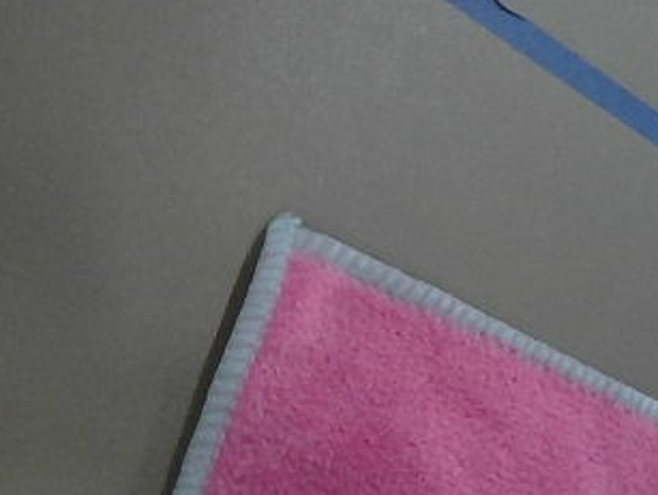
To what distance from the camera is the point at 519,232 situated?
0.844ft

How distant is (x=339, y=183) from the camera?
23.2 cm

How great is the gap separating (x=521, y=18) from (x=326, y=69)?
0.065 m

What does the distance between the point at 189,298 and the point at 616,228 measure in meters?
0.127

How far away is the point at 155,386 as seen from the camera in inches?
8.14

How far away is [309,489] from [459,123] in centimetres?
9.7

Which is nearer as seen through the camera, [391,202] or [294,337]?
[294,337]

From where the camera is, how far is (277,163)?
0.225 meters

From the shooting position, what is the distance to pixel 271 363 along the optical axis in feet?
0.703

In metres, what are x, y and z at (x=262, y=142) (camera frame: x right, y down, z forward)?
(-0.015, -0.024, 0.223)

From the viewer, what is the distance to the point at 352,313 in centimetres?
22.7

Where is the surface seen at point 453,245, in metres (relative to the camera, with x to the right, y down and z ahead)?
(0.031, -0.001, 0.246)

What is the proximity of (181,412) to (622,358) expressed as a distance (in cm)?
12.6

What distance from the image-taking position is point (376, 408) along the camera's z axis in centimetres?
22.8

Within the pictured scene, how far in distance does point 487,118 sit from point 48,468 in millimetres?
135

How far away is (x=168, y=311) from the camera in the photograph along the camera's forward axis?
0.687 feet

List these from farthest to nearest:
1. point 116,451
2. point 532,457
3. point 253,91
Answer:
point 532,457 > point 253,91 > point 116,451

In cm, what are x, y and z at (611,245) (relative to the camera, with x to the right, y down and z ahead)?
(7.8, -0.1, 27.3)

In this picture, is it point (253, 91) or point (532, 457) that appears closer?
point (253, 91)

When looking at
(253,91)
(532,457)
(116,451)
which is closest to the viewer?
(116,451)

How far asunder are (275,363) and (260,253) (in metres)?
0.024

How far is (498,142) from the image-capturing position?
0.842ft

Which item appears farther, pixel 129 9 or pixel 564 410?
pixel 564 410
